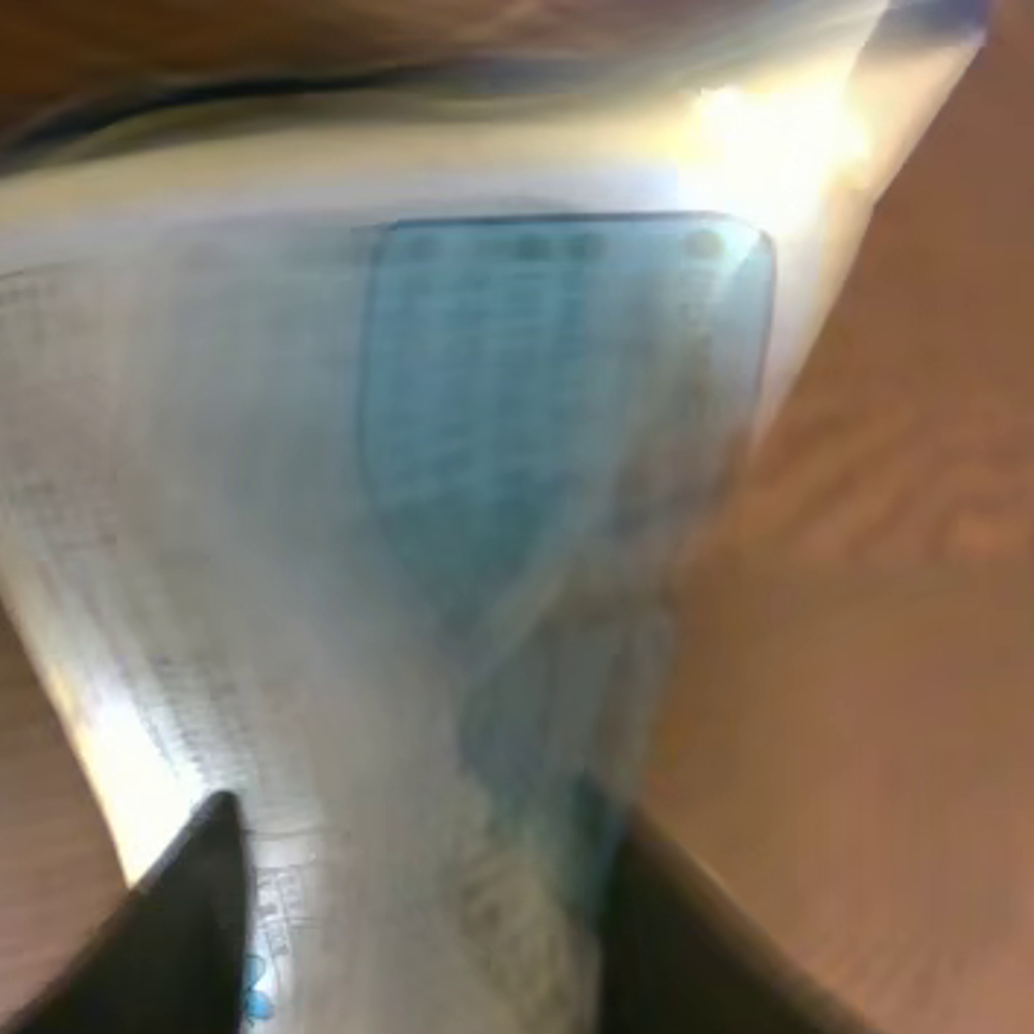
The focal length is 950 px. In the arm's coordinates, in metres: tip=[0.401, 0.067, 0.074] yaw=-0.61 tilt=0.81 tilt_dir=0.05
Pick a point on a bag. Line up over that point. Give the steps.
Bag: at (343, 340)
Where the gripper would land: (104, 751)
Gap right in the image ≈ 0.038 m
Gap up in the image ≈ 0.069 m
Image right, in the arm's axes = (cos(yaw), sin(yaw)) = (cos(-0.61), sin(-0.61)) = (0.820, -0.573)
Image up, in the arm's axes = (-sin(yaw), cos(yaw)) = (0.573, 0.820)
Move = gap right * image right + gap up * image up = 0.038 * (0.820, -0.573) + 0.069 * (0.573, 0.820) = (0.071, 0.035) m
Target = tip + move = (0.401, 0.067) + (0.071, 0.035) = (0.472, 0.102) m
Length of the move = sqrt(0.071^2 + 0.035^2) = 0.079 m
Lined up before moving (within 0.02 m)? 0.079 >= 0.02, so no
